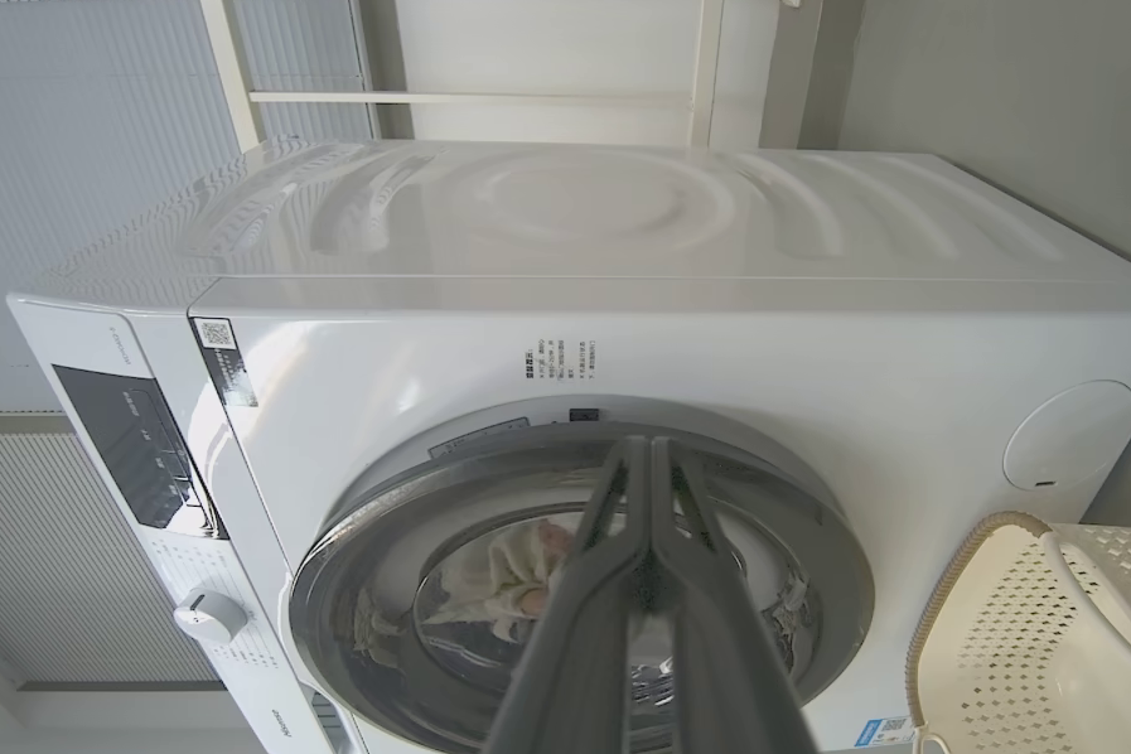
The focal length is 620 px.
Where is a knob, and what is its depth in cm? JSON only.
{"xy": [208, 615], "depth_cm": 49.1}
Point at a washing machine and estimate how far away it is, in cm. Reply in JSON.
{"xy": [359, 351], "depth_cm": 37.8}
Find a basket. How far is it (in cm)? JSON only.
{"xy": [1116, 691], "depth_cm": 51.7}
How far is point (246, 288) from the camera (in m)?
0.388
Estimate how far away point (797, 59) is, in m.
1.003
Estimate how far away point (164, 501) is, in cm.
43.9
